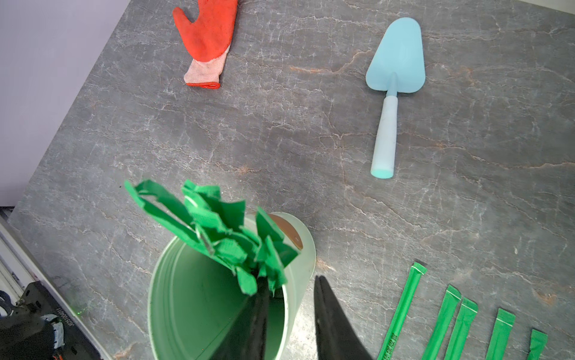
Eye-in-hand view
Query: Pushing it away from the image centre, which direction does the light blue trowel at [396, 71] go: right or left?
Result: Right
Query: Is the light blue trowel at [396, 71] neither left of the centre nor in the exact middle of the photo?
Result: Yes
